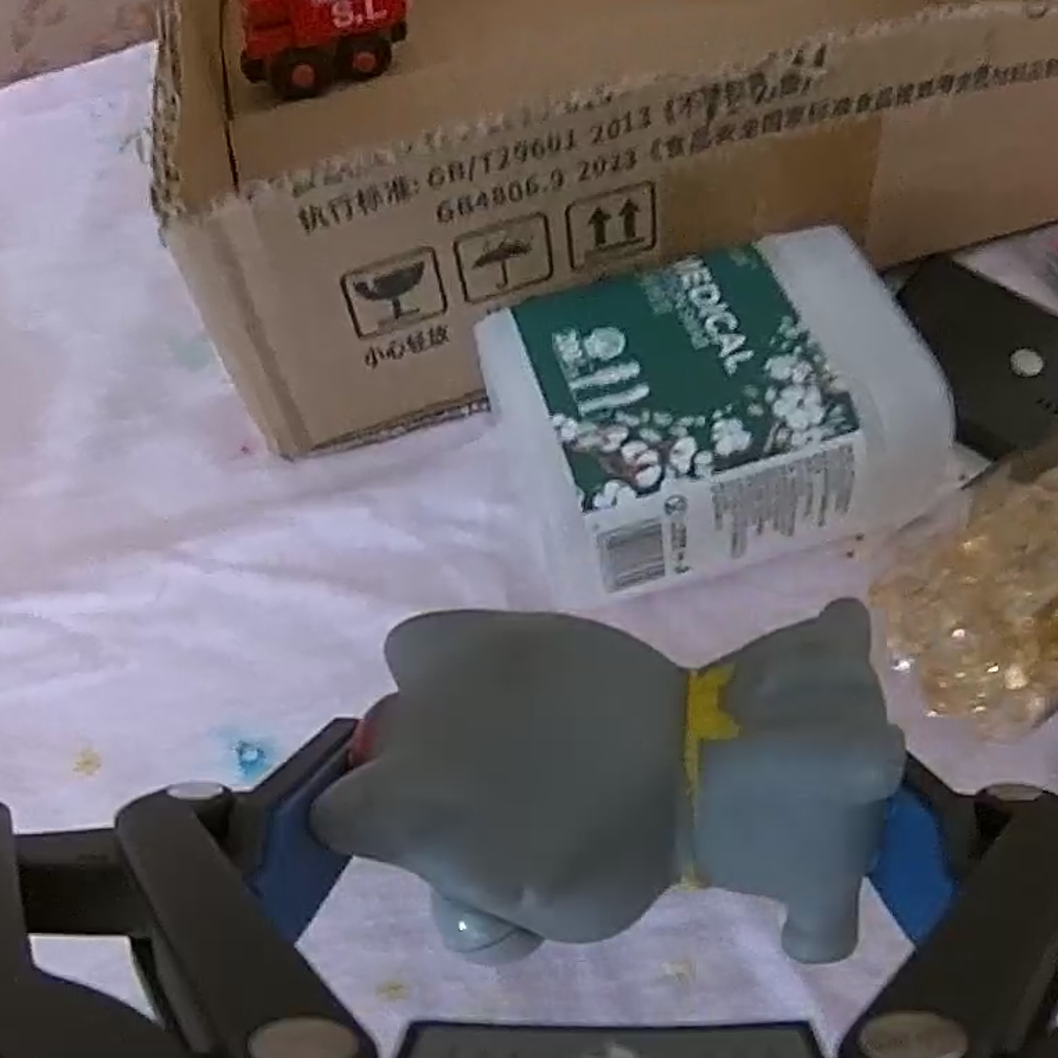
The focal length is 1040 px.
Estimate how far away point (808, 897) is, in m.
0.12
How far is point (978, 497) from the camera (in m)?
0.18
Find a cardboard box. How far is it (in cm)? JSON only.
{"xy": [577, 141], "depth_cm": 19.2}
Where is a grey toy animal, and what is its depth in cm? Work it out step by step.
Pixel: (547, 768)
Opposite edges: (339, 780), (898, 780)
Size in the image = 898 − 339 = 559 px
Physical size ≈ 6.5 cm
Depth = focal length × physical size / size in the image = 1040 × 6.5 / 559 = 12.1 cm
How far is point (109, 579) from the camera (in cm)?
21.5
